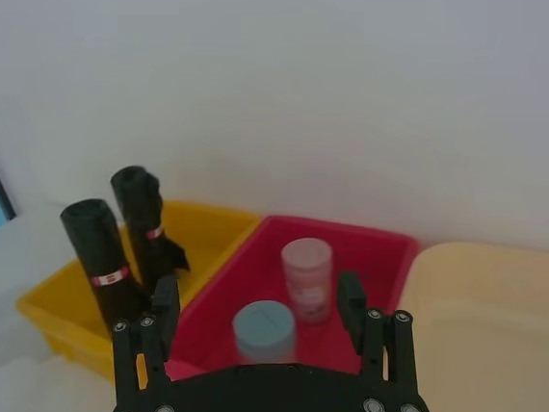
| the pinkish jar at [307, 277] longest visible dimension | 8.8cm |
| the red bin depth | 41.5cm |
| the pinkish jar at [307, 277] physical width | 4.8cm |
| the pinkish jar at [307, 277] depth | 37.0cm |
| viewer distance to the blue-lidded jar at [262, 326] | 30.4cm |
